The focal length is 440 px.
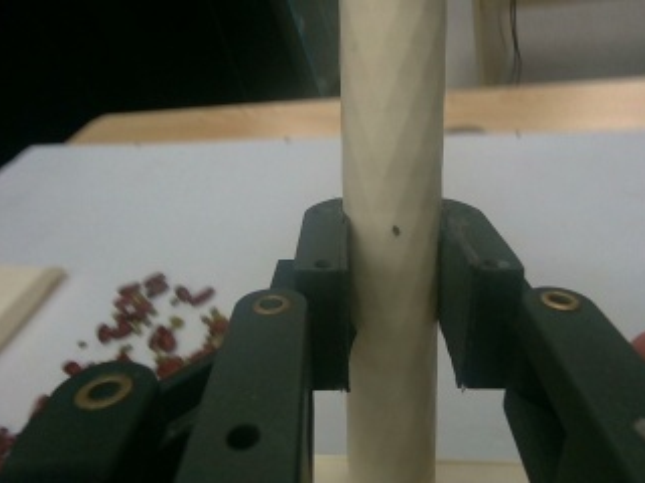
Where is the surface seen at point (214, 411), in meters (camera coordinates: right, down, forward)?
(-0.012, 0.020, 0.052)

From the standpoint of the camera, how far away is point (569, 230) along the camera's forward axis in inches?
9.25

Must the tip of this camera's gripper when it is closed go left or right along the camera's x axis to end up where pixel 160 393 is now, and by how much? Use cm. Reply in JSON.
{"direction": "left", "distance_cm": 4.0}

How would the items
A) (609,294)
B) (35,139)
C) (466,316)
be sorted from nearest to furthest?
(466,316)
(609,294)
(35,139)

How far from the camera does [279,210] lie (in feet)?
1.109

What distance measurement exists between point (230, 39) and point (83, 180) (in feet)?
3.596

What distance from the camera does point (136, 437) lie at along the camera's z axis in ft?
0.176

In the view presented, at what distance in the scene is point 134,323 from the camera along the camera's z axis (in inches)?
11.82

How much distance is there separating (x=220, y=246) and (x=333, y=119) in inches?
7.54

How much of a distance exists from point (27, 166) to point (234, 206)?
1.173 ft

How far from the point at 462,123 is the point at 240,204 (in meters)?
0.200

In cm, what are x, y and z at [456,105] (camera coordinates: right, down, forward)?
(12.4, -12.5, 39.5)

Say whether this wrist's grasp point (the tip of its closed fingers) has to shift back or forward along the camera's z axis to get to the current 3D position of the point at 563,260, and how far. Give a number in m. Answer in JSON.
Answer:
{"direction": "forward", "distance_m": 0.112}

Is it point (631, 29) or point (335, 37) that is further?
point (335, 37)

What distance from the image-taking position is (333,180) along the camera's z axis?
341mm

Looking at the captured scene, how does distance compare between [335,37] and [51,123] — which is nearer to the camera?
[51,123]

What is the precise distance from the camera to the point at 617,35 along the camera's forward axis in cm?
120.1

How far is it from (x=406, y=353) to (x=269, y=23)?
5.274 ft

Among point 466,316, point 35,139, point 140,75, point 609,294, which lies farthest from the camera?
point 140,75

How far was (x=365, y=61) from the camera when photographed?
80 mm

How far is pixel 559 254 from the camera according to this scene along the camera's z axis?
227mm

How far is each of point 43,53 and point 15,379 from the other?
3.646ft

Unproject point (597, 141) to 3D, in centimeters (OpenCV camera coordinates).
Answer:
(18.4, -6.7, 27.7)

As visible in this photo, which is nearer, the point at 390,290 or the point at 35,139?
the point at 390,290

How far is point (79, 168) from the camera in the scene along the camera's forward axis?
0.511m

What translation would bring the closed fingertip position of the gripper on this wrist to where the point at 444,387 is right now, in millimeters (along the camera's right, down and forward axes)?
(39, 61, 87)

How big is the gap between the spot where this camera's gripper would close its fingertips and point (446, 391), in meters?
0.113
